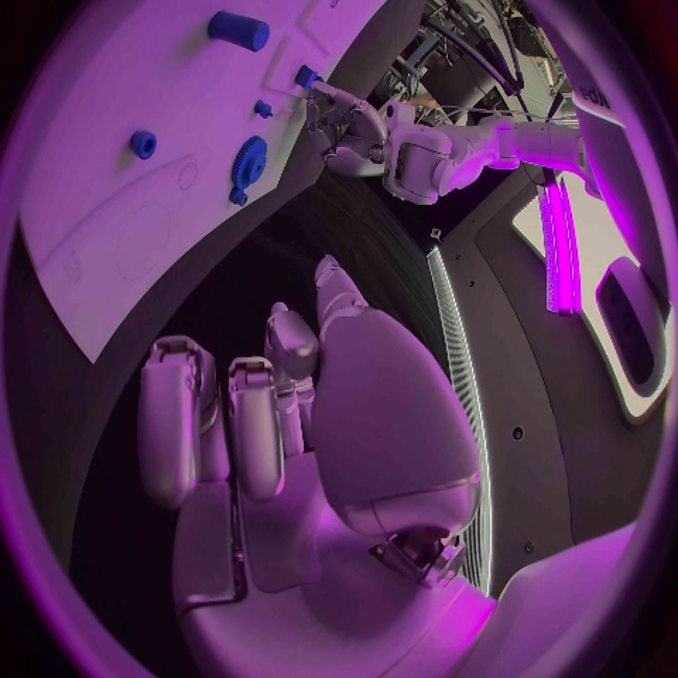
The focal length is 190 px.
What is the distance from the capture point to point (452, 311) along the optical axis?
1.767 metres

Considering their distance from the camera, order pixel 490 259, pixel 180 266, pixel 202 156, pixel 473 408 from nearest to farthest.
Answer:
1. pixel 202 156
2. pixel 180 266
3. pixel 473 408
4. pixel 490 259

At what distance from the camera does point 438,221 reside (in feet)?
7.419

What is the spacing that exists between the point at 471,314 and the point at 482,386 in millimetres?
613

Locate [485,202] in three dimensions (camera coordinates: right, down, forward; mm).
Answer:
(2070, -1484, 1852)

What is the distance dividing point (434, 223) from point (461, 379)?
1.848 meters

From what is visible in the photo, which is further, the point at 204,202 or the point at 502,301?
the point at 502,301

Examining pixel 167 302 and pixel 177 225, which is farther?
pixel 167 302

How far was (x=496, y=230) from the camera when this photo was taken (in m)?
1.571

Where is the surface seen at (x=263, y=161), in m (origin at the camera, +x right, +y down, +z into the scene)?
(-0.094, -0.191, 0.205)

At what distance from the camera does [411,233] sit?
240.4 cm

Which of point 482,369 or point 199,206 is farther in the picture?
point 482,369

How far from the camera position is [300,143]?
1.112 feet

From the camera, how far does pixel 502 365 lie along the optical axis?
3.712ft

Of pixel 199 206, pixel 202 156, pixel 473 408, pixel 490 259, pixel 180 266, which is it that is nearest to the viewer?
pixel 202 156

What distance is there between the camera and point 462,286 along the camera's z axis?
1761 mm

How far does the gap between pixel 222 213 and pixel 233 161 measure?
70 millimetres

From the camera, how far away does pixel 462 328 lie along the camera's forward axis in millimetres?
1582

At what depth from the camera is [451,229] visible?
2266 mm

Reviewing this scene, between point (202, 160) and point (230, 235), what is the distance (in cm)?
20.9

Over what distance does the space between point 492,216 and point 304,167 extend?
2510 mm

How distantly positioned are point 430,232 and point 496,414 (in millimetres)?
2122

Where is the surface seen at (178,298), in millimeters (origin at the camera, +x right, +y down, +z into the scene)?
(-248, -51, 244)
